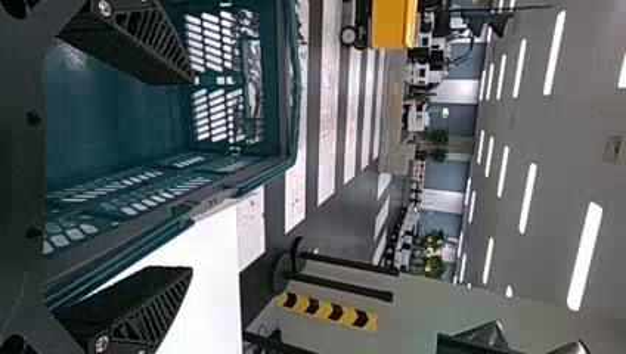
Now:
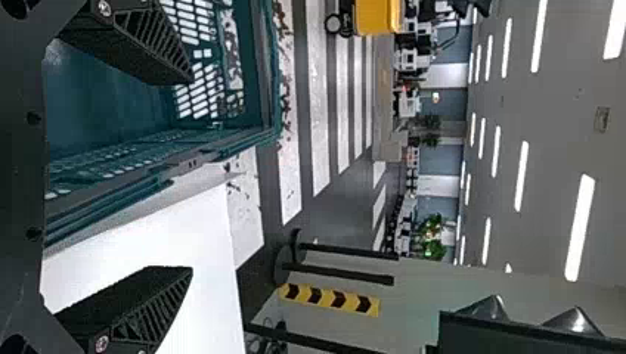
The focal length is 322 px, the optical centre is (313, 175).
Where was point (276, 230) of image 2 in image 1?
[278, 238]
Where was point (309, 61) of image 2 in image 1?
[322, 71]
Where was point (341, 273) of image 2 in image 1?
[341, 286]
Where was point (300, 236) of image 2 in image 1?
[301, 245]
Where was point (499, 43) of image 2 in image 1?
[512, 63]
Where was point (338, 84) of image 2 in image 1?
[349, 95]
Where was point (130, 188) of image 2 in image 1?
[153, 233]
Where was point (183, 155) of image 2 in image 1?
[204, 190]
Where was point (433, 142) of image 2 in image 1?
[440, 157]
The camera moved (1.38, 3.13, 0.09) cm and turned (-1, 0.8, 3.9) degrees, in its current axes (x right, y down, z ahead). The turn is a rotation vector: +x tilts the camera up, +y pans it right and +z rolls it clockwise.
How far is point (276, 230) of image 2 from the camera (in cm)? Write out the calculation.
Match in image 1: (278, 238)
Lens distortion: small
Without the rotation = (278, 238) rotated by (1, -0.8, -3.9) degrees = (278, 235)
Disparity in y = 235 - 230 = 5 px, too small to triangulate
Depth ≈ 247.1 cm
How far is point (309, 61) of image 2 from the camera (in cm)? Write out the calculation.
Match in image 1: (322, 71)
Lens distortion: small
Without the rotation = (322, 71) rotated by (1, -0.8, -3.9) degrees = (310, 65)
Disparity in y = 65 - 61 = 4 px, too small to triangulate
Depth ≈ 292.4 cm
